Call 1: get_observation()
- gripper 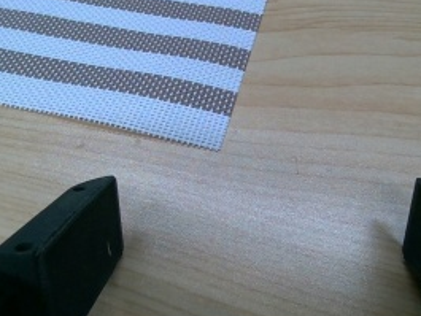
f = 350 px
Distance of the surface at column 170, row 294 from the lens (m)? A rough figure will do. 0.09
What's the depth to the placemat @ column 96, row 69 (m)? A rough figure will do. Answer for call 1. 0.14
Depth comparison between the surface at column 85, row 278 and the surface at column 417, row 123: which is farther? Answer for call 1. surface at column 417, row 123
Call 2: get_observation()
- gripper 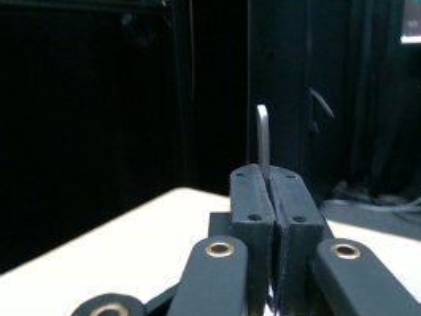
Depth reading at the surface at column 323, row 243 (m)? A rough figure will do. 0.07
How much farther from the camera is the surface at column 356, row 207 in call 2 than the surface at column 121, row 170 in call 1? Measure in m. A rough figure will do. 1.76
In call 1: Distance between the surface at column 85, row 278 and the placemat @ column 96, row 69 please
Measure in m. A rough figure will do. 0.09
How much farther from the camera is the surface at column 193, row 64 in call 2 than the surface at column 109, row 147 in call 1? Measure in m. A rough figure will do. 1.39
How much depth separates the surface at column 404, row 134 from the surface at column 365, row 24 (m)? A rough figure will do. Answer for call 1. 0.03
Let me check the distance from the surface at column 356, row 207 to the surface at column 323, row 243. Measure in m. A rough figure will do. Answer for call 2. 1.99
